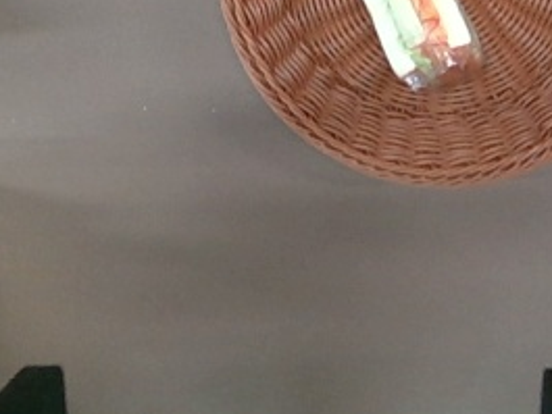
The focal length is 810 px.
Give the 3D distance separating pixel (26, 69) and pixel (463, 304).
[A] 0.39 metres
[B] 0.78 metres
A
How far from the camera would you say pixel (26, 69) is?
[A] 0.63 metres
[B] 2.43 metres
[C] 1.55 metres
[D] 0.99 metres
A
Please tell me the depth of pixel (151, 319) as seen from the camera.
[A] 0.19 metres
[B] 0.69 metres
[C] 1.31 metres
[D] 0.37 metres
B
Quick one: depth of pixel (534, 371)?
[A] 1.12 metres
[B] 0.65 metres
B
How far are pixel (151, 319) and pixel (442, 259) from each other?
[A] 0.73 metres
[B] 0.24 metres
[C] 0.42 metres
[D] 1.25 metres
B
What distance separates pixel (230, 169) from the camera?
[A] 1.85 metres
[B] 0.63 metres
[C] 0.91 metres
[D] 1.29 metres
B
